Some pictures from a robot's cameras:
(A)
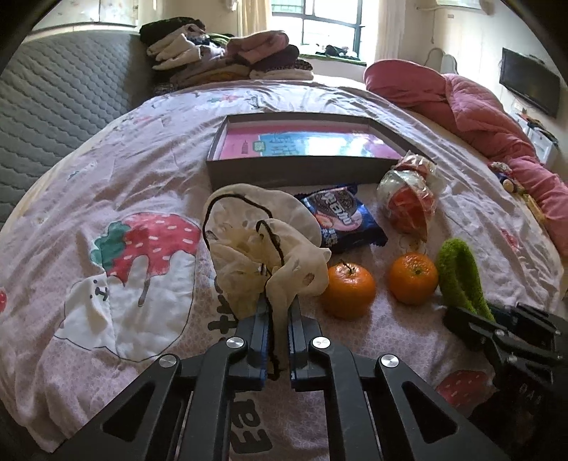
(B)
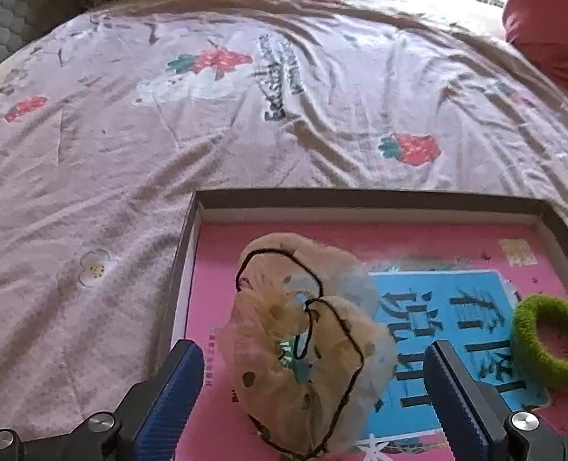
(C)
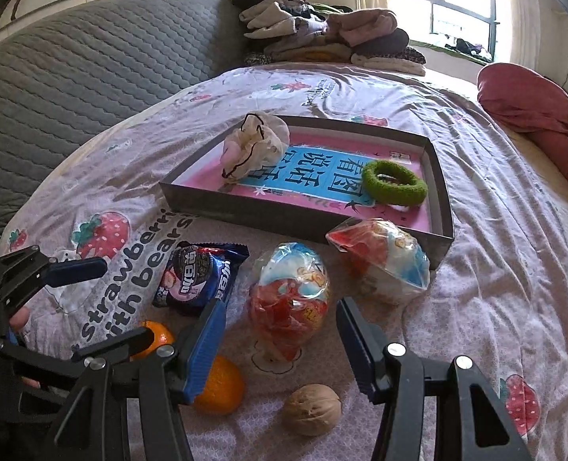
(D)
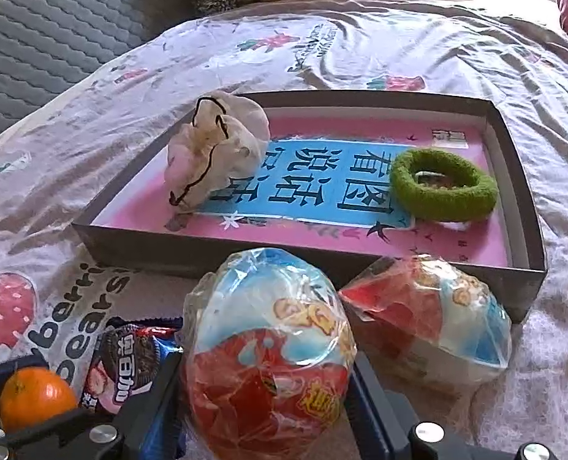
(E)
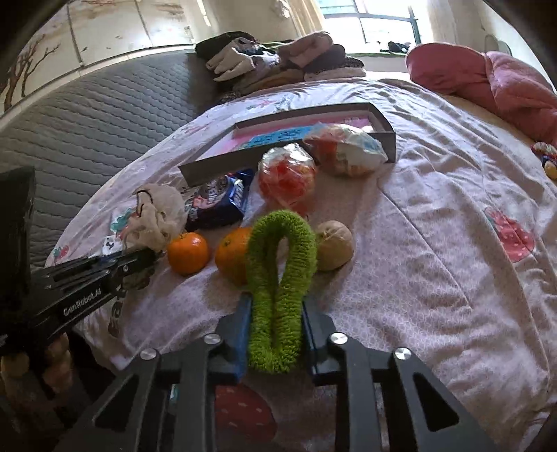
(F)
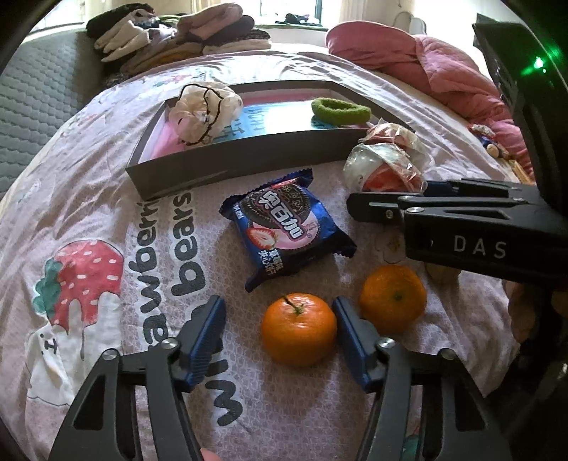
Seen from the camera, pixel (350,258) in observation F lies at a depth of one hundred thirty-one millimetres.
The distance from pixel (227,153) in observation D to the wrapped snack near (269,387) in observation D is two hundred two millimetres.
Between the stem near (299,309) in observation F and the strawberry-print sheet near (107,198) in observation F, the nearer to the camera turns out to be the stem.
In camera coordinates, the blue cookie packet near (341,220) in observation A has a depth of one hundred sixty-four millimetres.
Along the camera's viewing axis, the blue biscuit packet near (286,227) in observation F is one hundred twenty-two millimetres out.
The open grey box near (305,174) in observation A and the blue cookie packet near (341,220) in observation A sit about ninety-two millimetres from each other.
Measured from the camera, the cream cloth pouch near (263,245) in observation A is one hundred seventeen millimetres away.
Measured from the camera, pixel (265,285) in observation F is one hundred twenty-nine millimetres away.
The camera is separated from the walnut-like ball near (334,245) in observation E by one hundred twenty-seven millimetres.
